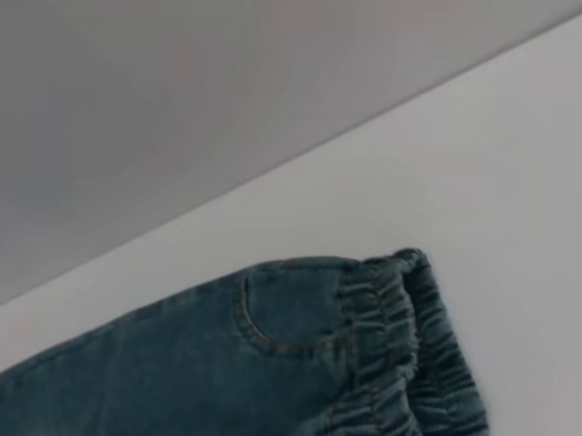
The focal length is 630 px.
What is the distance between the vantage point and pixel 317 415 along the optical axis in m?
0.35

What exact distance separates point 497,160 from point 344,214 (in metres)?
0.11

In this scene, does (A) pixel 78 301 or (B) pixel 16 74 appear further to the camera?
(A) pixel 78 301

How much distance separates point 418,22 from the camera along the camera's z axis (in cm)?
42.3

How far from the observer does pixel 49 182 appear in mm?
480

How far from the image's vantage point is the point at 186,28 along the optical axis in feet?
1.29

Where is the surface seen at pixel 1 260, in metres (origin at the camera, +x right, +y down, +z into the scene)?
(-0.246, 0.036, 0.542)

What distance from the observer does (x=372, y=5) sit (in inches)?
15.95

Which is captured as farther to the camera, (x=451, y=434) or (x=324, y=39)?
(x=324, y=39)

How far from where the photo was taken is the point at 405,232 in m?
0.41

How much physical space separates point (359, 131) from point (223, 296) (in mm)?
169

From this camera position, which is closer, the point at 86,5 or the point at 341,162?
the point at 86,5

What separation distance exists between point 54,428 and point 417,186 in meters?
0.31

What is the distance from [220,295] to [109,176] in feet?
0.43

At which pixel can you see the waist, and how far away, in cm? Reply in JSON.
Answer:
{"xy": [395, 361], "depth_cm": 34.0}

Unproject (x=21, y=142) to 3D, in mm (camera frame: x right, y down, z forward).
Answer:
(-188, -53, 444)

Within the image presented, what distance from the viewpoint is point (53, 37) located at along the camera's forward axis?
38.4 centimetres

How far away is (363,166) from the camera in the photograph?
46.9cm
